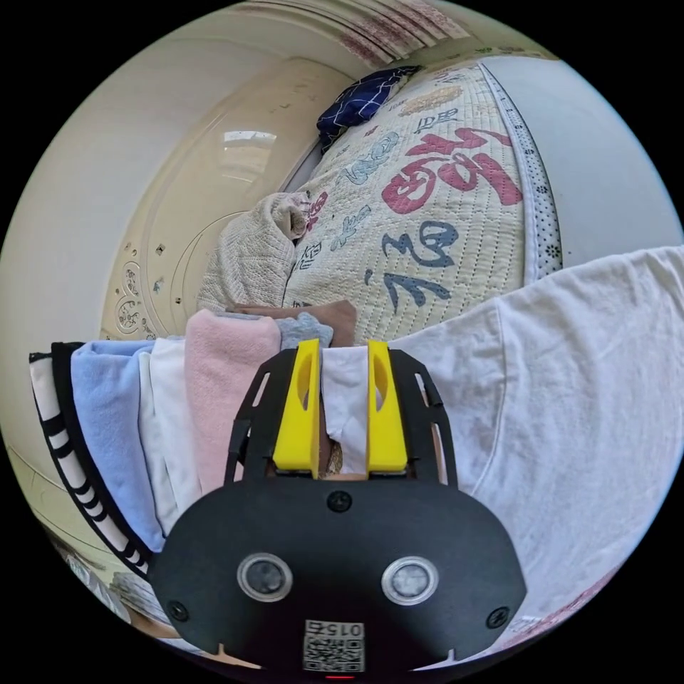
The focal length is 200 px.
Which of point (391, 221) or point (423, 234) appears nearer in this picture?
point (423, 234)

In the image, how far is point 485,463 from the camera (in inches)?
3.89

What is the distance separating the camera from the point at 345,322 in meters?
0.26

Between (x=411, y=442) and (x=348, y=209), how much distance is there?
0.42 metres

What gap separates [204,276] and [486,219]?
2.477 feet

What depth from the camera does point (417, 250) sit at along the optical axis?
0.21 meters

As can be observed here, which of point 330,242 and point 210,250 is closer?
point 330,242

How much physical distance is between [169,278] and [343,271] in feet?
2.96

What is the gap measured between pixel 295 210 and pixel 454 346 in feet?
1.67

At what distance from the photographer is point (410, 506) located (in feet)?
0.14

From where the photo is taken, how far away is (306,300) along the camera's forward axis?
15.13 inches

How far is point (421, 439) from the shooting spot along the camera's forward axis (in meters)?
0.07

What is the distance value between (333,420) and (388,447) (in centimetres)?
17.3

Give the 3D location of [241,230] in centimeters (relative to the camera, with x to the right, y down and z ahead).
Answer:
(-32.6, -39.1, 55.9)

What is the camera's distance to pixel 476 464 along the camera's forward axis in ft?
0.34

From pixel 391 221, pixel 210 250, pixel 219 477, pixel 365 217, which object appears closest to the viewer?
pixel 219 477

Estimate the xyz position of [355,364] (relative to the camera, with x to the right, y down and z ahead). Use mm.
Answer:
(19, 18, 225)

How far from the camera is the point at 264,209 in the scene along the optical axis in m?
0.47

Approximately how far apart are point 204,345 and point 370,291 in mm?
208

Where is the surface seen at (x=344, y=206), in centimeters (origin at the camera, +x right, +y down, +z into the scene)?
(1.1, -29.7, 36.5)

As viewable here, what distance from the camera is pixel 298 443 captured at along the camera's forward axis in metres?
0.07

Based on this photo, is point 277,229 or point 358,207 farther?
point 277,229

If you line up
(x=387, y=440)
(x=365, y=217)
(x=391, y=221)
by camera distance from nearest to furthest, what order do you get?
(x=387, y=440), (x=391, y=221), (x=365, y=217)
